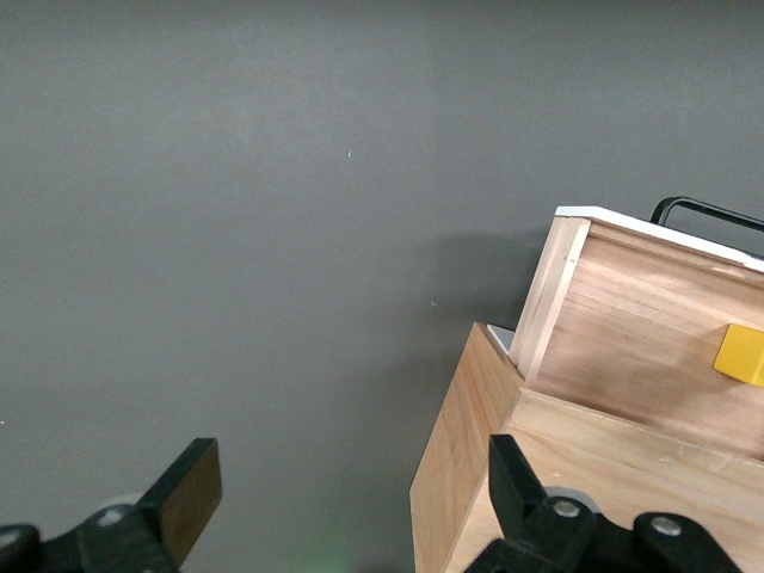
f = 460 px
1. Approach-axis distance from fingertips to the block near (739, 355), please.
Approx. 26.0 centimeters
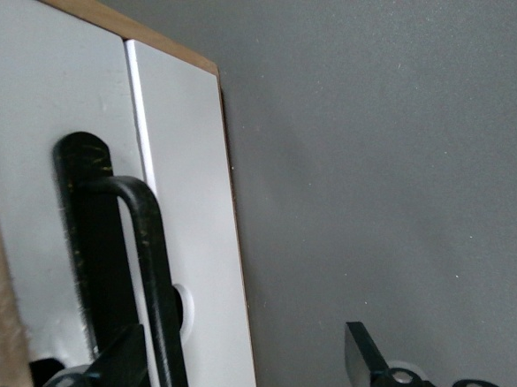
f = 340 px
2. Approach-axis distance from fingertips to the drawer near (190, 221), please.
Approx. 7.3 centimeters
